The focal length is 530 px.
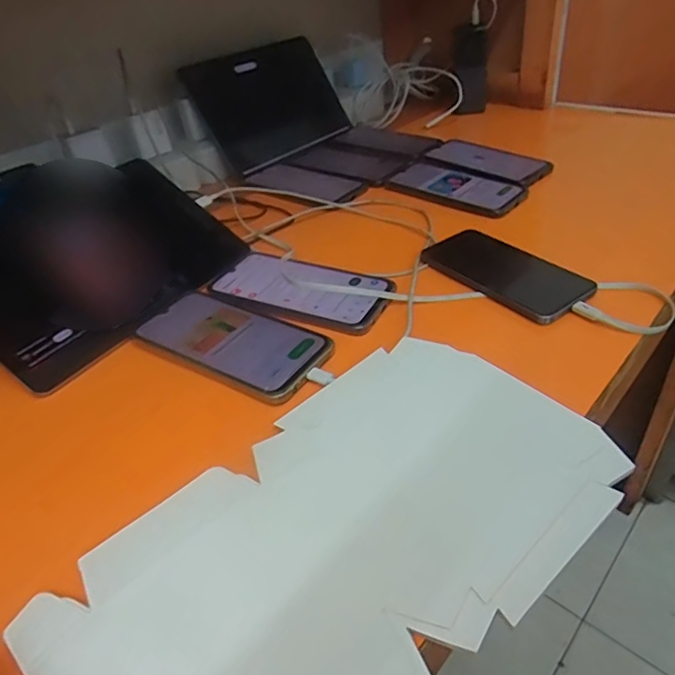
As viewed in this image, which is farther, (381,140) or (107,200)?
(381,140)

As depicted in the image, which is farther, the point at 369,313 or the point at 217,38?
the point at 217,38

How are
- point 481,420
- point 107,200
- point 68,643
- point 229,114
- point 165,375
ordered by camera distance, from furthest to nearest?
point 229,114, point 107,200, point 165,375, point 481,420, point 68,643

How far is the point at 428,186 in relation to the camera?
0.643 metres

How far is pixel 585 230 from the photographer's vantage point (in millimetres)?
992

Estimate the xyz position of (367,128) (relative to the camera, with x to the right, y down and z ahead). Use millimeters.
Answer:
(49, -335, 855)

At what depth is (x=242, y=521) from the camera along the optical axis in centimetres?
32.1

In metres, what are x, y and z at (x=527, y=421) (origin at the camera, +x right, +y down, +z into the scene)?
(0.127, 0.056, 0.343)

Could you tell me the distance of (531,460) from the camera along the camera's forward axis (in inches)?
12.84

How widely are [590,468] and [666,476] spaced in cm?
100.6

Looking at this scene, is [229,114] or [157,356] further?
[229,114]

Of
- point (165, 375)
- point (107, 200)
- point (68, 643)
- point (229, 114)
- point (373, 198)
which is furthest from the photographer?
point (229, 114)

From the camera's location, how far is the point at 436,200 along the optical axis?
63.6cm

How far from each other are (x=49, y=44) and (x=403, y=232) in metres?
0.486

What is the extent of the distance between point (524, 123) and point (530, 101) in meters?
0.033

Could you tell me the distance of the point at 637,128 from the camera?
2.552 feet

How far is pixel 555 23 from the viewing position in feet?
2.585

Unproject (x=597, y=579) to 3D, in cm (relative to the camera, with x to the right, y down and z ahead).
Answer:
(52.9, 49.3, 102.7)

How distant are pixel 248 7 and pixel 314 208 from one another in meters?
0.407

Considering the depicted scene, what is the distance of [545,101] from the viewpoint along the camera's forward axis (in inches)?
33.59

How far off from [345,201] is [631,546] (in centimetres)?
96.1

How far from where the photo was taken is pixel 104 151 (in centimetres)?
67.4

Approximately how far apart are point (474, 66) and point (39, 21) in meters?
0.596
